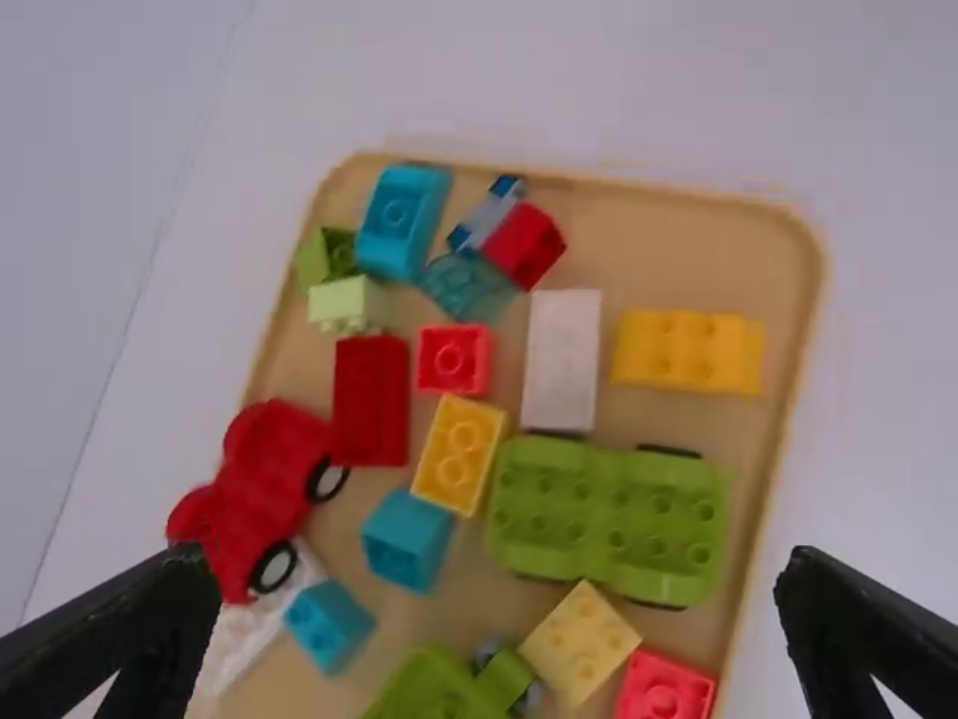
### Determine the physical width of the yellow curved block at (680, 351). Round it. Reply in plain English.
The breadth of the yellow curved block at (680, 351) is about 3 centimetres.

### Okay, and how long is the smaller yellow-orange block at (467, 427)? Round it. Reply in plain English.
The span of the smaller yellow-orange block at (467, 427) along its longest direction is 5 centimetres.

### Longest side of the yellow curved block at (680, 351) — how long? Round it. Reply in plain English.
Physically, the yellow curved block at (680, 351) is about 6 centimetres in length.

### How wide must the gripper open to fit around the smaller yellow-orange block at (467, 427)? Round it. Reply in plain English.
From the image, the width of the smaller yellow-orange block at (467, 427) is estimated at 3 centimetres.

